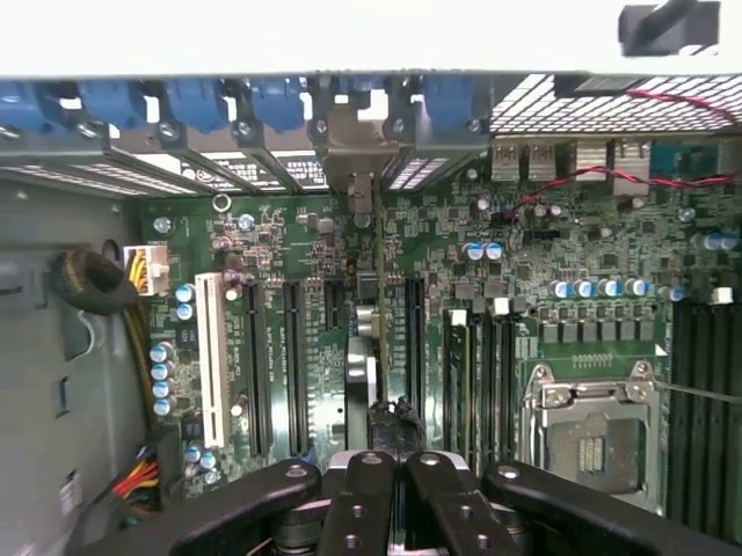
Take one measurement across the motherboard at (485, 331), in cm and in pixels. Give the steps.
Physical span ≈ 27.5 cm
Endpoints: (150, 320), (672, 338)
Span in pixels = √((672 - 150)² + (338 - 320)²) = 522 px
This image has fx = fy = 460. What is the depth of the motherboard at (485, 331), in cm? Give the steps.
Depth = focal length × physical span / span in pixels = 460 × 27.5 / 522 = 24.2 cm
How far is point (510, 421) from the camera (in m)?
0.242
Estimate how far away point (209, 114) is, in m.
0.111
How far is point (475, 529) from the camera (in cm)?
7.7
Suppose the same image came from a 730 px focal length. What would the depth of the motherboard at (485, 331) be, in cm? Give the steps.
Depth = focal length × physical span / span in pixels = 730 × 27.5 / 522 = 38.5 cm
